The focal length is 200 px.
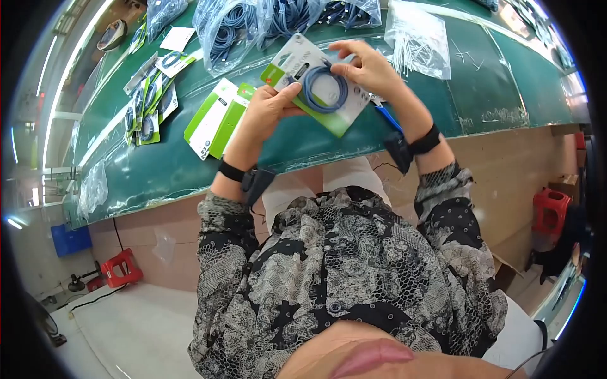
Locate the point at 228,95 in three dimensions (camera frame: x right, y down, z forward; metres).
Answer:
(-0.175, -0.214, 0.401)

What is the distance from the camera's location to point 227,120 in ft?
1.323

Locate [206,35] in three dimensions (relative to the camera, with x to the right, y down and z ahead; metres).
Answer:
(-0.263, -0.411, 0.364)

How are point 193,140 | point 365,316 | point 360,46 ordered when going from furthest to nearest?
1. point 193,140
2. point 360,46
3. point 365,316

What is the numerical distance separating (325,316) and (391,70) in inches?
12.63

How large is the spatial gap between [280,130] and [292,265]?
0.330 m

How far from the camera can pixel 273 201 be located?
63.1 centimetres

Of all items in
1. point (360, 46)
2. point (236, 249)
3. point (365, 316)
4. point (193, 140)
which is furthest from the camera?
point (193, 140)

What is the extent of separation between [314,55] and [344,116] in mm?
122

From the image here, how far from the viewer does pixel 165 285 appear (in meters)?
1.550

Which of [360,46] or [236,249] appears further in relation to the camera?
[236,249]

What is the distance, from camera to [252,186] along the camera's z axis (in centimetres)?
31.0

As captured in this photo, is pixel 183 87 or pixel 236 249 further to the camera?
pixel 183 87

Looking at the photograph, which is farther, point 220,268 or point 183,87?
point 183,87

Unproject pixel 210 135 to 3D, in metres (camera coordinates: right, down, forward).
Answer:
(-0.221, -0.119, 0.419)

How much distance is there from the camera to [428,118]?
0.236 metres

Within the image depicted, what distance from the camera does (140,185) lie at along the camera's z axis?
51.6cm

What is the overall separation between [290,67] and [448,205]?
339 millimetres

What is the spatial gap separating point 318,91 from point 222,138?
24.9 centimetres

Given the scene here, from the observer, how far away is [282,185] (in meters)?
0.633

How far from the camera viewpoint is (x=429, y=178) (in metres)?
0.282

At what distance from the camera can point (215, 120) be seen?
41.2 cm

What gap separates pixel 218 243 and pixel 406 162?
35.5 centimetres
